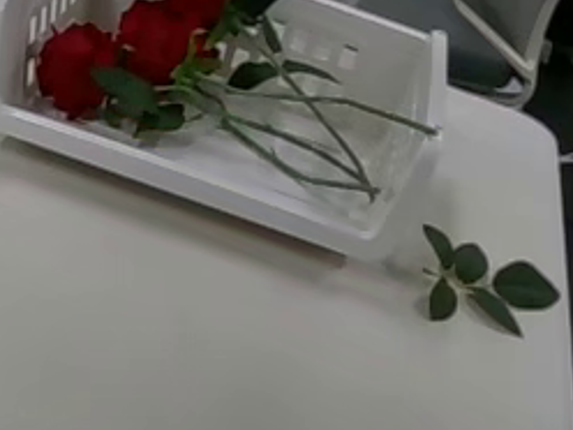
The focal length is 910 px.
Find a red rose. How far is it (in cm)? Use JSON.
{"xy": [68, 65], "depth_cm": 75.0}
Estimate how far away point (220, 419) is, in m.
0.589
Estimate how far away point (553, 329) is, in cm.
75.8
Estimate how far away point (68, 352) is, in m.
0.600
